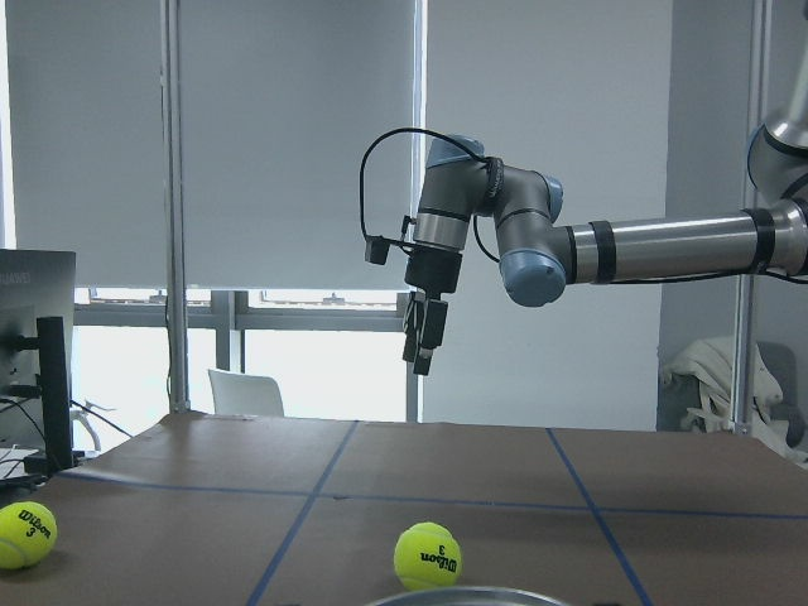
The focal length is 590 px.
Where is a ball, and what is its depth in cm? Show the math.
Pixel: (427, 558)
Endpoints: (394, 558), (460, 551)
Span in pixels = √((460 − 394)² + (558 − 551)²) = 66 px
Real span ≈ 6.6 cm
Depth = focal length × real span / span in pixels = 590 × 6.6 / 66 = 59.0 cm
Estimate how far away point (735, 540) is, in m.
0.727
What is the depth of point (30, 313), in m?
1.033
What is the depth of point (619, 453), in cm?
105.0
